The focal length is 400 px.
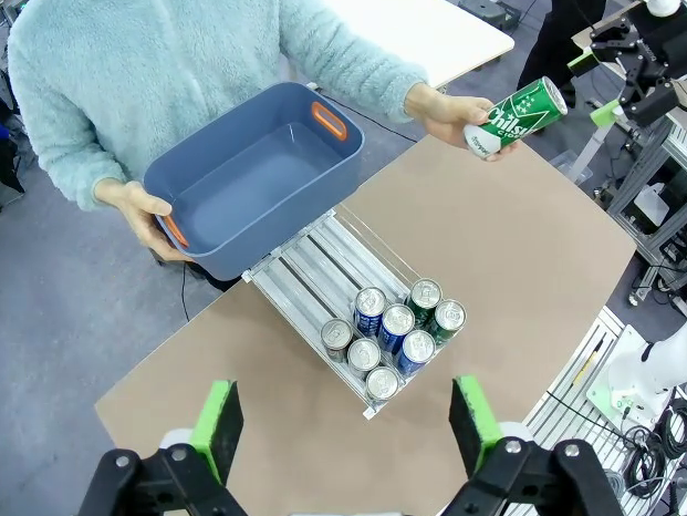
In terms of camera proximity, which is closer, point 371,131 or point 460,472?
point 460,472

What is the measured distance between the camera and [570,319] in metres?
0.754

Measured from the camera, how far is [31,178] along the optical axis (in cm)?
203.2

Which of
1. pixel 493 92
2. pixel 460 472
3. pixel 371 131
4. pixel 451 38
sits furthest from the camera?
pixel 493 92

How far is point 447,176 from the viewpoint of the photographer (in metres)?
0.904

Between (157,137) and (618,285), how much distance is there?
2.164 metres

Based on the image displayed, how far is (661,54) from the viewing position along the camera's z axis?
0.887ft

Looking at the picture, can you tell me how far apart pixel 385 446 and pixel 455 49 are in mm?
1159

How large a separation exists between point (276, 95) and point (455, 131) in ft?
0.968

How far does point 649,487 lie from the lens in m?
0.669

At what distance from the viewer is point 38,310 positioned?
1.641 meters

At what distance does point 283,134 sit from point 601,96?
2819mm

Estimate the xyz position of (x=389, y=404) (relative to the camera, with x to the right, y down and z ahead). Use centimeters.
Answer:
(8.5, 26.8, 69.3)

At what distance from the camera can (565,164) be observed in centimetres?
203.5

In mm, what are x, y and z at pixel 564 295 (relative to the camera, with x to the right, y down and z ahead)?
(484, 81, 778)

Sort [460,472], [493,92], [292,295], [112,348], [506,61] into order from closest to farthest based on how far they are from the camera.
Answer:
[460,472] < [292,295] < [112,348] < [493,92] < [506,61]

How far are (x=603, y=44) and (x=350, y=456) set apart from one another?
0.737 m

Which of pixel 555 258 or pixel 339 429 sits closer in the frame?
pixel 339 429

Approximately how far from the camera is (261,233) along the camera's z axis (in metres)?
0.503

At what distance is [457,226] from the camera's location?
2.777 feet

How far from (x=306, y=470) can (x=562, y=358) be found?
0.552 meters

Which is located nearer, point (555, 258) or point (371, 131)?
point (555, 258)

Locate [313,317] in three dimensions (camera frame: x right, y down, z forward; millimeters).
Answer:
(-58, 114, 760)
